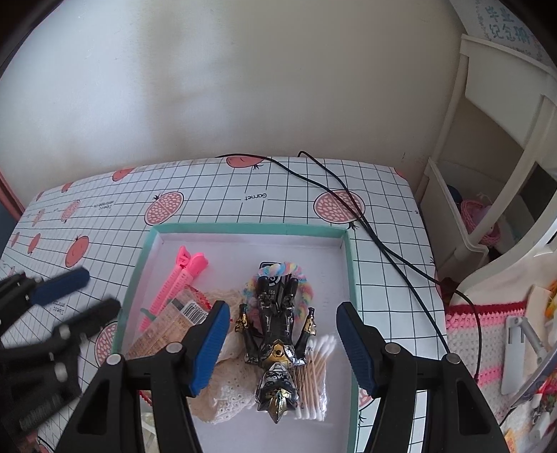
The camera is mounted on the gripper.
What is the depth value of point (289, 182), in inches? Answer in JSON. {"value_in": 12.1}
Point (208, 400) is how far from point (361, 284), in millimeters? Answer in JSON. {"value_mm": 177}
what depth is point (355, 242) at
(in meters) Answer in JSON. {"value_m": 0.240}
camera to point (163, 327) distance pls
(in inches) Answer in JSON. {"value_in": 5.4}
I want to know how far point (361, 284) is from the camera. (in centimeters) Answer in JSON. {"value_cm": 20.7}
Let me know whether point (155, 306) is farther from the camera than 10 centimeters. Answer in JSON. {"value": true}
